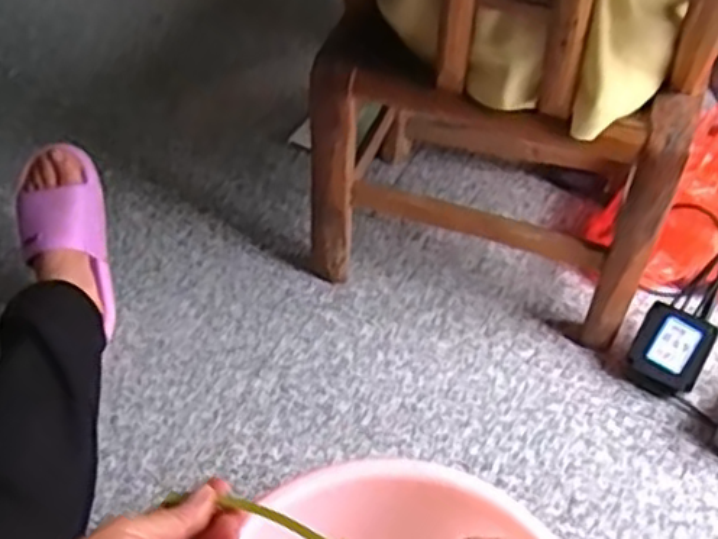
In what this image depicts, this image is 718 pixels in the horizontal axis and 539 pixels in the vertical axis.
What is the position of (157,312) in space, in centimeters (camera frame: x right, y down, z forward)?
(-23.7, 5.0, 102.0)

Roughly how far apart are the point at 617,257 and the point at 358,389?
30.7 cm

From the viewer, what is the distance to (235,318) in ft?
3.324

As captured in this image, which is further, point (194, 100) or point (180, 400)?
point (194, 100)

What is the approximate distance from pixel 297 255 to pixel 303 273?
3.7cm

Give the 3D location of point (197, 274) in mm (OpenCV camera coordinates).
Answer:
(-196, 6, 1058)

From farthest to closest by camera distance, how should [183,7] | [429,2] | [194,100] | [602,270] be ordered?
[183,7] → [194,100] → [602,270] → [429,2]

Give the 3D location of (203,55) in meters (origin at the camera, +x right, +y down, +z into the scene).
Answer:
(-0.258, -0.355, 1.444)

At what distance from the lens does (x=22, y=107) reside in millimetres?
1278

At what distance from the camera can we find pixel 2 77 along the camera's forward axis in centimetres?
133.4

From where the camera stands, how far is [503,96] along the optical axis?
30.41 inches

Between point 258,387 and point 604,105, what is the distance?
46.7 cm

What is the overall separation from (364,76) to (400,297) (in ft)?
0.990

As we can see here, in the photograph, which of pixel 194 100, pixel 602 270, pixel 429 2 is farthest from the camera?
pixel 194 100

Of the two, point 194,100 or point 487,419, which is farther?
point 194,100

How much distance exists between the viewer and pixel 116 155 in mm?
1219

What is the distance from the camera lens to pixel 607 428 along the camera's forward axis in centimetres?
91.6

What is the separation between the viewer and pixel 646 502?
0.858 meters

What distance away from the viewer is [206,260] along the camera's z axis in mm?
1076

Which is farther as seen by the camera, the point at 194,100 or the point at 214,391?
the point at 194,100

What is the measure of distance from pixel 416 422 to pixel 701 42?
46.3 cm

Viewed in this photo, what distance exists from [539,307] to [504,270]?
71mm

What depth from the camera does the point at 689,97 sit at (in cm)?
78.7
